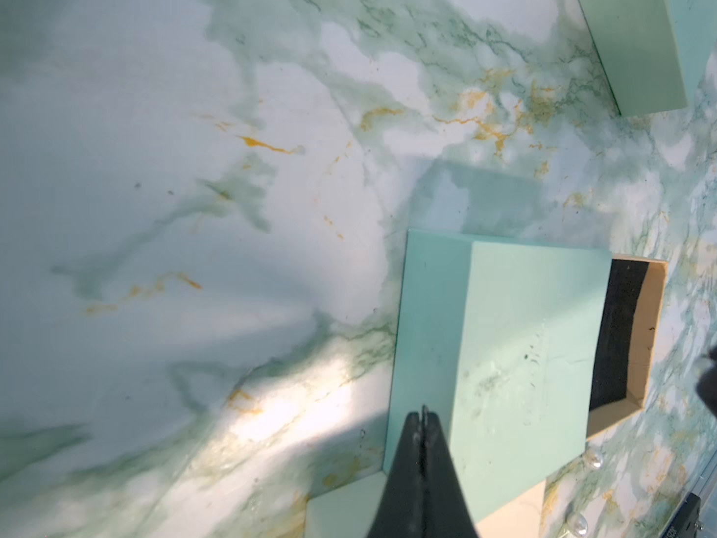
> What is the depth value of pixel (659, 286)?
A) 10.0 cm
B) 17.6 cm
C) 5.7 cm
B
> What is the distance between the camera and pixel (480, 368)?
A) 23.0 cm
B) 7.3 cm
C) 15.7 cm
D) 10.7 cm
D
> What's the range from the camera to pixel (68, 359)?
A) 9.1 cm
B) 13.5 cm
A
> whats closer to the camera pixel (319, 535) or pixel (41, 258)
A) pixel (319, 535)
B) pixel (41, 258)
B
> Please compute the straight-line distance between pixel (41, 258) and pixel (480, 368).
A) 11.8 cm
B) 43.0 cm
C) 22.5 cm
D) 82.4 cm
A
